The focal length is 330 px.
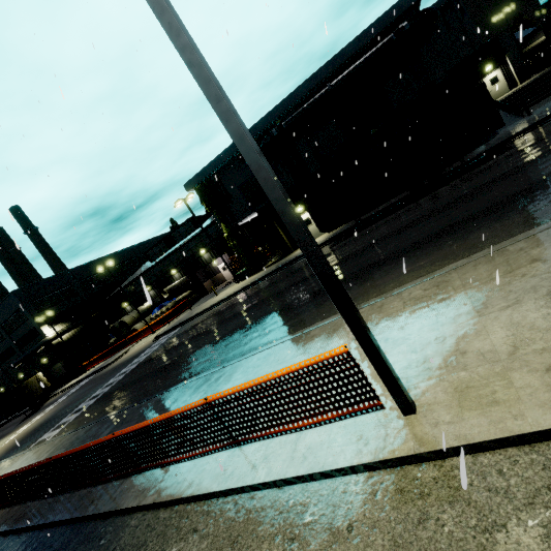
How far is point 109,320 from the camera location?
2165 inches

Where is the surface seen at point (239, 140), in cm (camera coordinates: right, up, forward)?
(-43, 158, 390)

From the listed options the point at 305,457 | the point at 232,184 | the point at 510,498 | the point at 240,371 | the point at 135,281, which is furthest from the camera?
the point at 135,281

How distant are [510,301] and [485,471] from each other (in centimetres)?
312

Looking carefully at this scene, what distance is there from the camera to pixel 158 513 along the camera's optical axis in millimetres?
5882

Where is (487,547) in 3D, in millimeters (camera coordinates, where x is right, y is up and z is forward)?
(1798, -2321, 2808)

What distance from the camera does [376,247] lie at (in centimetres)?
1509

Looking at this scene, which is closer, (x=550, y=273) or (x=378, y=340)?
(x=550, y=273)

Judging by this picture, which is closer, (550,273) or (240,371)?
(550,273)

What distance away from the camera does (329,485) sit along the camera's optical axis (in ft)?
14.2

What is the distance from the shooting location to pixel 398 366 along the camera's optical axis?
559cm

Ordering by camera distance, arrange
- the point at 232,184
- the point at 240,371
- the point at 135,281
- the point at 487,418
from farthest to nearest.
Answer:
the point at 135,281
the point at 232,184
the point at 240,371
the point at 487,418

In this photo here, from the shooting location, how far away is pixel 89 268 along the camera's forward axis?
56539 millimetres

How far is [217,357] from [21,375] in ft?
182

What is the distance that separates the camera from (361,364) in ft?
20.7

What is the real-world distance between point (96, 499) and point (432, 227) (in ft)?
44.2

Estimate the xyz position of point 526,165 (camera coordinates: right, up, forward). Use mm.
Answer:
(9630, 4192, 13144)

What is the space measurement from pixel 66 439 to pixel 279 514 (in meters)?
14.9

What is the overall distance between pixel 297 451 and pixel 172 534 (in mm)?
2463

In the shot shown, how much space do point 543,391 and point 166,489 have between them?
6276mm

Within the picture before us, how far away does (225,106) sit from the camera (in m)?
3.82

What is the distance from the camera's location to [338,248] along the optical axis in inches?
803
